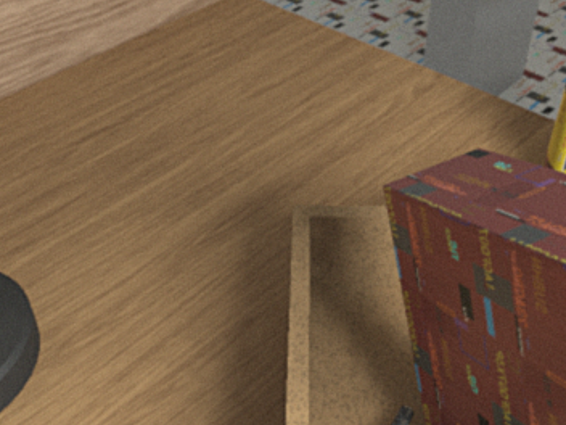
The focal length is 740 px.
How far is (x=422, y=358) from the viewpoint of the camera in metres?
0.419

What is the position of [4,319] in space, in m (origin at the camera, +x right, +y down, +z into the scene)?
(-0.198, 0.076, 0.520)

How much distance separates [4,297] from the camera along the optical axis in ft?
1.757

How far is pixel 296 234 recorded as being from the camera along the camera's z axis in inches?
20.63

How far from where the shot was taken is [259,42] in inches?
34.96

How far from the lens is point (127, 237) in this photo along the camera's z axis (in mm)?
633

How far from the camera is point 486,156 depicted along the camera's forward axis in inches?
15.44

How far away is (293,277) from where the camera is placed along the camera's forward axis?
19.39 inches

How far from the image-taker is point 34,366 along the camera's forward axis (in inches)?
20.70

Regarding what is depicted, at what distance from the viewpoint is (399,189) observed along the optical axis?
1.238ft
